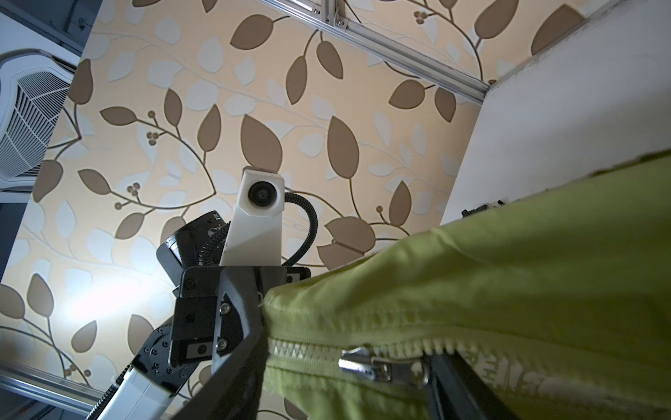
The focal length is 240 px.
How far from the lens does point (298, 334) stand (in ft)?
0.343

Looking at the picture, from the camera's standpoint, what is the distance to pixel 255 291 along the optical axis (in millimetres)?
150

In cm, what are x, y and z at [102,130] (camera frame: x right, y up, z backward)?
(-58.5, 16.7, -56.9)

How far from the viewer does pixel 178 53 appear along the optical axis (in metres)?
0.578

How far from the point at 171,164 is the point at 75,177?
0.225 metres

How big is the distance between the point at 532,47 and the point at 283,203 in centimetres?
56.2

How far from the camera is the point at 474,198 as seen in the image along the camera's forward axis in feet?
1.495

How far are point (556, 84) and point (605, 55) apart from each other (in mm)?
62

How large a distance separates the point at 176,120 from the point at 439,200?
2.284 ft

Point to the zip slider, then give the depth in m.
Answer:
(378, 364), 0.085 m

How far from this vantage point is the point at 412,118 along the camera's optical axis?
618 mm

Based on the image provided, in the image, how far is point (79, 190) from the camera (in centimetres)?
57.0

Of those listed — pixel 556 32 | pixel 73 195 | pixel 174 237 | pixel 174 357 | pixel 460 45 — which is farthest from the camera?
pixel 73 195

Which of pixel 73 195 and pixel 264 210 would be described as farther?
pixel 73 195

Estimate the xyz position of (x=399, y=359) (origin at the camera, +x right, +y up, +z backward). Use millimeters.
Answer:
(20, -52, -83)

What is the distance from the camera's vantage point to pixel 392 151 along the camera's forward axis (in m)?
0.616

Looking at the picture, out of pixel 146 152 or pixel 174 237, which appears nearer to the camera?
pixel 174 237

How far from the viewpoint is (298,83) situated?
0.597 meters
